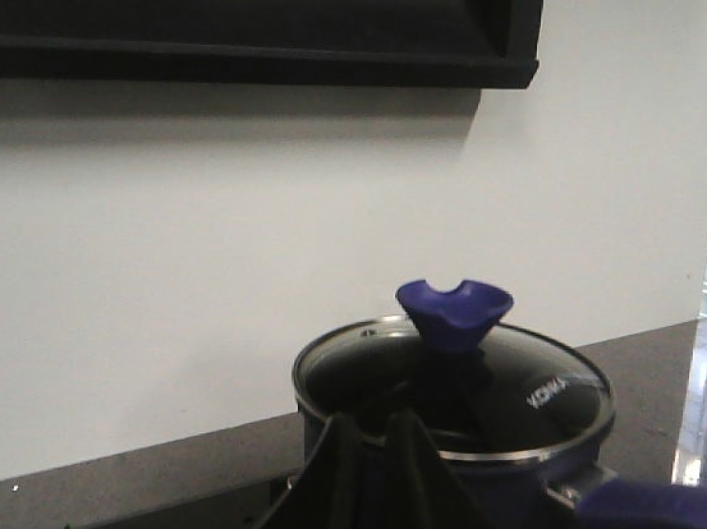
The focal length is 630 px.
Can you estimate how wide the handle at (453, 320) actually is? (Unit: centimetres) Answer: 4.8 centimetres
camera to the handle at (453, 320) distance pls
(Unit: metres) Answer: 0.323 metres
